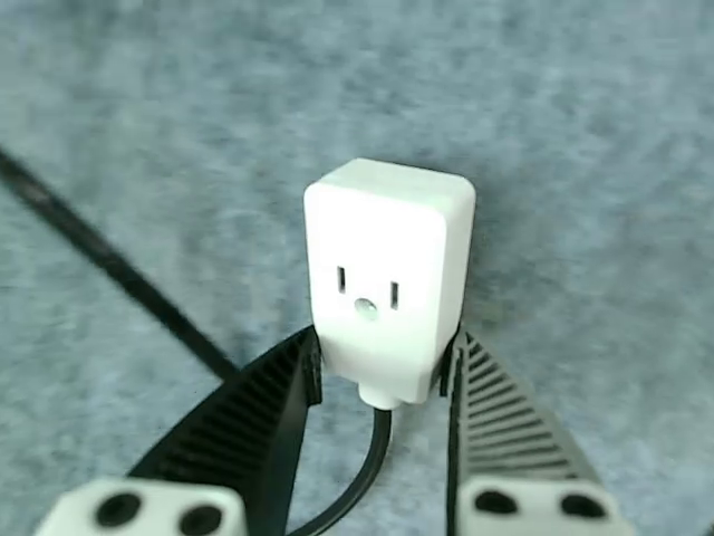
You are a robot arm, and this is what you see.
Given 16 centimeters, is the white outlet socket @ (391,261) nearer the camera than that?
Yes
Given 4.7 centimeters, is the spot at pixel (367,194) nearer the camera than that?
No
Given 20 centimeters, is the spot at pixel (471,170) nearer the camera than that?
Yes
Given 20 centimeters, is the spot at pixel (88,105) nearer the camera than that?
Yes
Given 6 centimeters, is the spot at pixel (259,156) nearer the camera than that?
No
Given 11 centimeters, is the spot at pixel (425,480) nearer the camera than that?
No
